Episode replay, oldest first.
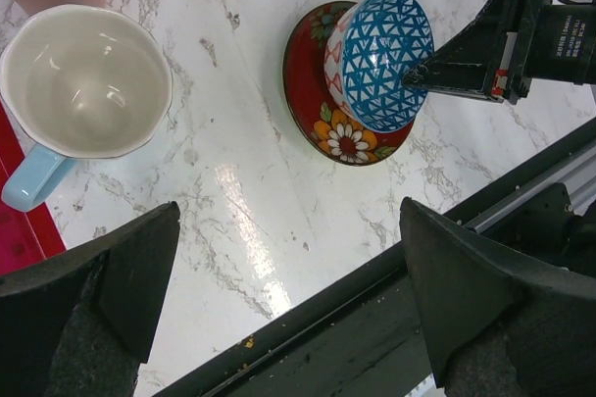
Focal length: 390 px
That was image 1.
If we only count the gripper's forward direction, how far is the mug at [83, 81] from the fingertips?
16 centimeters.

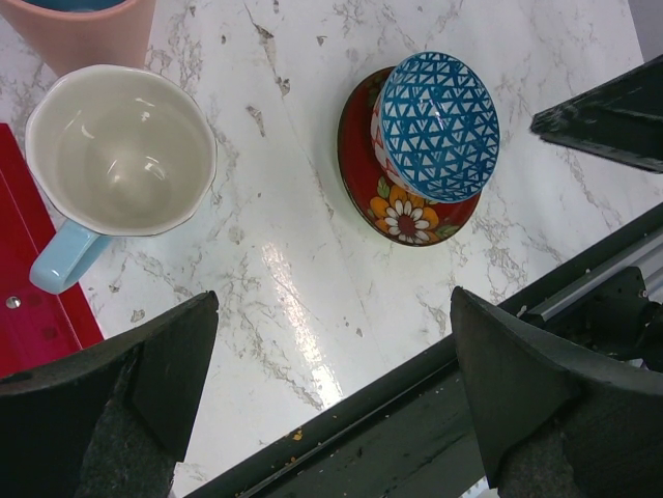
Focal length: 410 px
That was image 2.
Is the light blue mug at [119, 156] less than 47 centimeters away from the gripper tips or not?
Yes.

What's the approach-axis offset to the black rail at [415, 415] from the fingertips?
4 centimeters.

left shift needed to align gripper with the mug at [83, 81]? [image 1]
Yes.

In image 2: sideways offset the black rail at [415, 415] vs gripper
Right by 7 centimeters.

